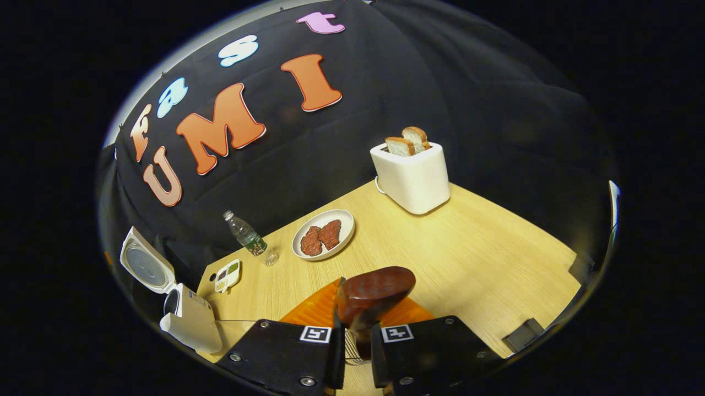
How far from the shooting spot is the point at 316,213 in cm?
69.0

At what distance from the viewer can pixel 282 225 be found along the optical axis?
31.47 inches

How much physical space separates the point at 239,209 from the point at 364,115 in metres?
0.738

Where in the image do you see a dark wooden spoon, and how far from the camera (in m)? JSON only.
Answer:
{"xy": [374, 293], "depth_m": 0.067}

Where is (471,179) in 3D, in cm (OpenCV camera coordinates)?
(60.9, -13.7, 76.2)

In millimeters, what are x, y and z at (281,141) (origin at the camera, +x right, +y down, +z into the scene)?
(-289, -274, 623)

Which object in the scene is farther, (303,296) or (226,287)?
(226,287)

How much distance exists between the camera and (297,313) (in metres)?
0.082

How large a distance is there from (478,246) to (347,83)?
0.773m

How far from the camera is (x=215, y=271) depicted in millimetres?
602

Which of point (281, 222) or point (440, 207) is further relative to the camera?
point (281, 222)

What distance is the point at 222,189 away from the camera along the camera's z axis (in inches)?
24.74

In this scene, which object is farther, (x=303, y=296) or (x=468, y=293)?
(x=303, y=296)

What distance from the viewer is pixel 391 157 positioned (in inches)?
14.80

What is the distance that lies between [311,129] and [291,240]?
49.2 cm

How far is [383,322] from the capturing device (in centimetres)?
7.7

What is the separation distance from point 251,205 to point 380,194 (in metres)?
0.565

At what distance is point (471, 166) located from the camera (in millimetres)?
724
